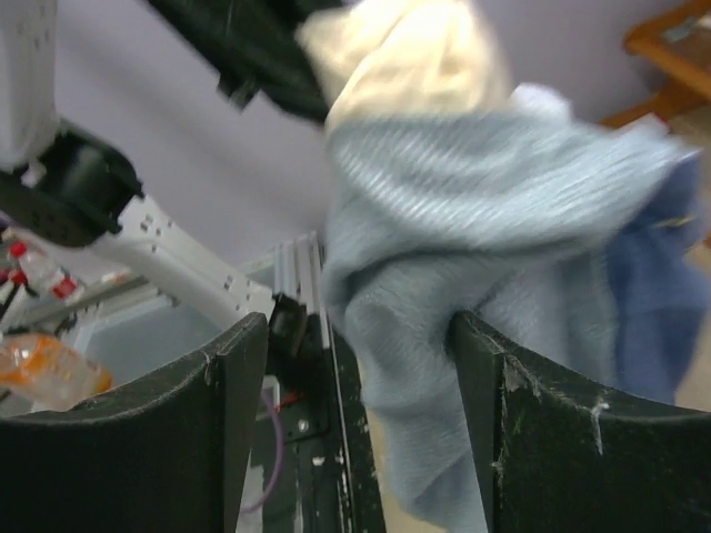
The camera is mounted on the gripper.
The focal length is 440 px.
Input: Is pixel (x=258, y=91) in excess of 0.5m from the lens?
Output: No
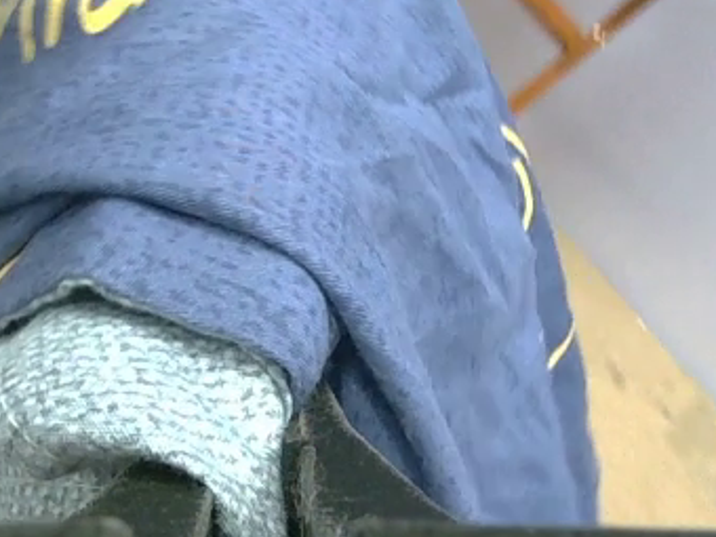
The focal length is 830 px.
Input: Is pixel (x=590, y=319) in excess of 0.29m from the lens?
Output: Yes
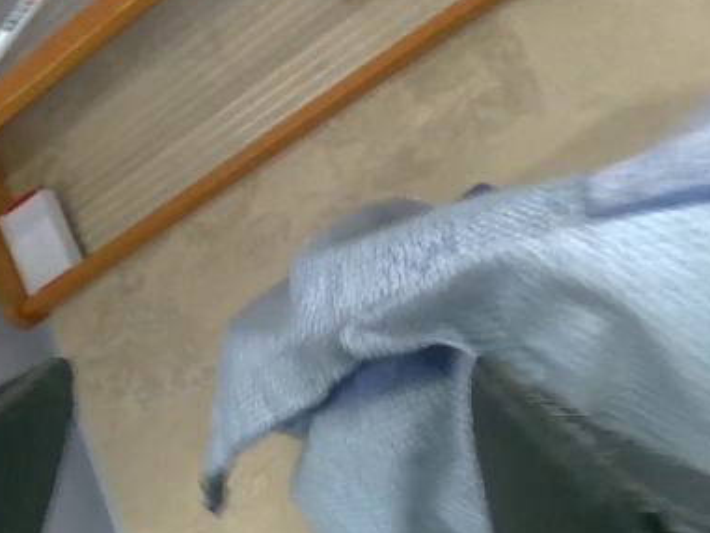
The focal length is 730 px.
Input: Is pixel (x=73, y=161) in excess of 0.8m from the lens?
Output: No
